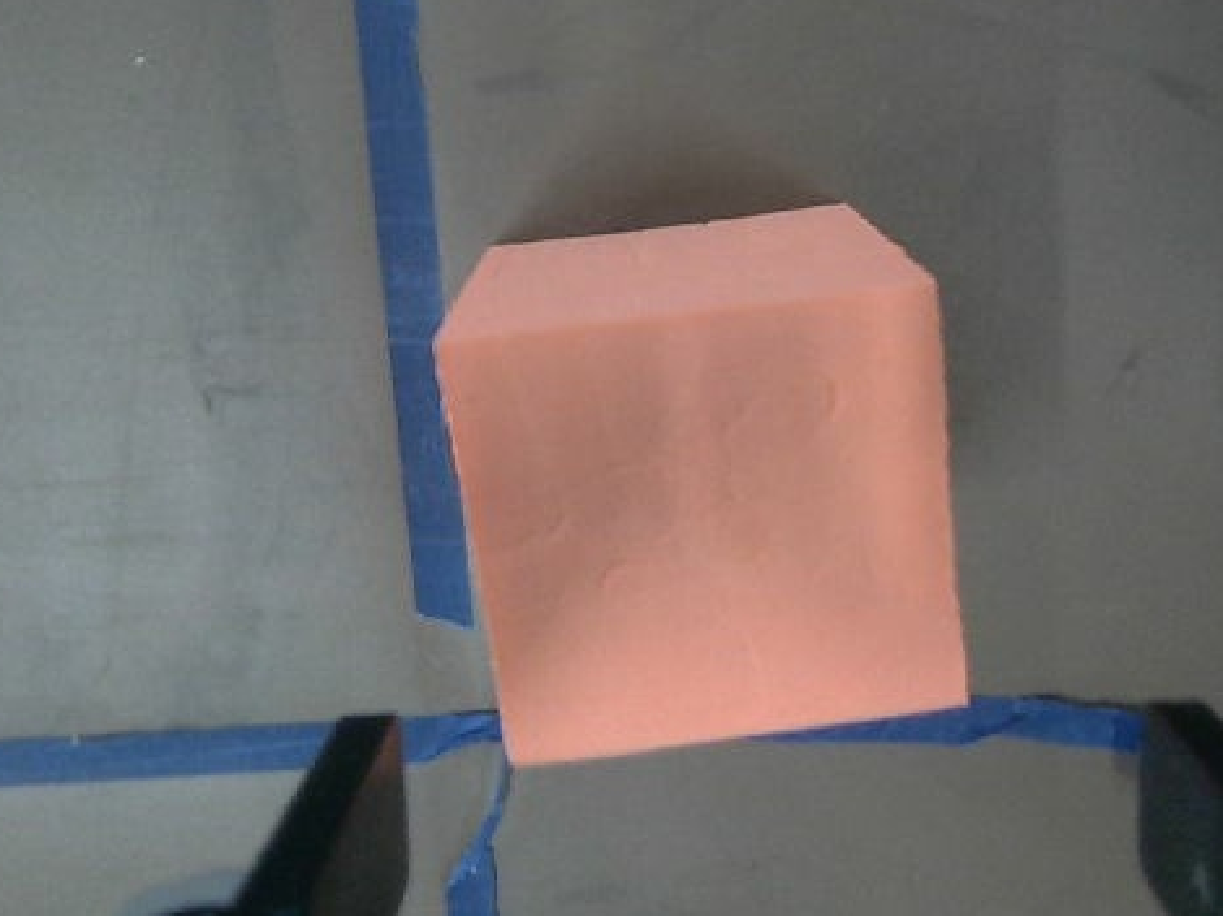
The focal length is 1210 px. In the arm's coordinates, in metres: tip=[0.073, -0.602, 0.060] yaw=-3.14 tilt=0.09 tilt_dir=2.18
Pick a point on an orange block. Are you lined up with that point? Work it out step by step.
Orange block: pixel (701, 412)
Spot straight below the gripper: (764, 735)
Gap right in the image ≈ -0.008 m
Gap up in the image ≈ 0.046 m
Image right, in the arm's axes = (cos(yaw), sin(yaw)) = (cos(-3.14), sin(-3.14)) = (-1.000, -0.002)
Image up, in the arm's axes = (-sin(yaw), cos(yaw)) = (0.002, -1.000)
Move = gap right * image right + gap up * image up = -0.008 * (-1.000, -0.002) + 0.046 * (0.002, -1.000) = (0.008, -0.046) m
Target = tip + move = (0.073, -0.602) + (0.008, -0.046) = (0.081, -0.648) m
Length of the move = sqrt(0.008^2 + (-0.046)^2) = 0.047 m
Lined up (within 0.02 m)? 0.047 >= 0.02, so no
